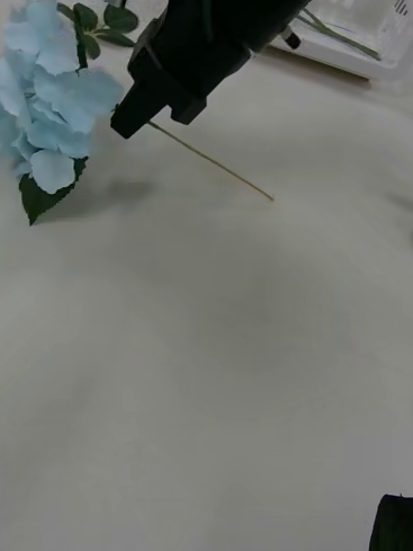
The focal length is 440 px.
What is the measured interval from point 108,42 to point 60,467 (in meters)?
0.54

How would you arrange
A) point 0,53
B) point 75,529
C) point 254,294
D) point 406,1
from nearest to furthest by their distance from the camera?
1. point 75,529
2. point 254,294
3. point 0,53
4. point 406,1

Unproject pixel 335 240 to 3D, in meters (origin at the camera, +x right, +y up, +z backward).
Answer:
(0.130, 0.035, -0.456)

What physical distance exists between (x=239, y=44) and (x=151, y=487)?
31.1 centimetres

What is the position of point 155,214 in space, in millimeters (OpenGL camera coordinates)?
(-48, 57, -415)

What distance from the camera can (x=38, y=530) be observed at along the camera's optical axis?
239 millimetres

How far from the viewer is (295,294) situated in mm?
397

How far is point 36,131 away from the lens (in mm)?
358

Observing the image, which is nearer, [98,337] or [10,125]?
[98,337]

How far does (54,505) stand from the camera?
0.815 feet

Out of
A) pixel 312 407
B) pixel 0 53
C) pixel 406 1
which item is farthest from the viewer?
pixel 406 1

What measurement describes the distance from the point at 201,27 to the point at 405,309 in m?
0.30

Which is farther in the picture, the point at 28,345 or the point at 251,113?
the point at 251,113

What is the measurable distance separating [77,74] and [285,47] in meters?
0.43

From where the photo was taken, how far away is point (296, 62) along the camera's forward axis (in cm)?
68.8

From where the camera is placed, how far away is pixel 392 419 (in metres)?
0.34

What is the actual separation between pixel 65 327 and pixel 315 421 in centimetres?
19.7

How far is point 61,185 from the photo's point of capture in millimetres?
366

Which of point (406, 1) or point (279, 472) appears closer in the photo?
point (279, 472)

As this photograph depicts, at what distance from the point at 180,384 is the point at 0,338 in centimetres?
13.2

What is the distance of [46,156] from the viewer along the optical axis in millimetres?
360

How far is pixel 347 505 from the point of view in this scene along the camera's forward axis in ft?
0.96

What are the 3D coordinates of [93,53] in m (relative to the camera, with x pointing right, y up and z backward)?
(-0.143, 0.282, -0.560)
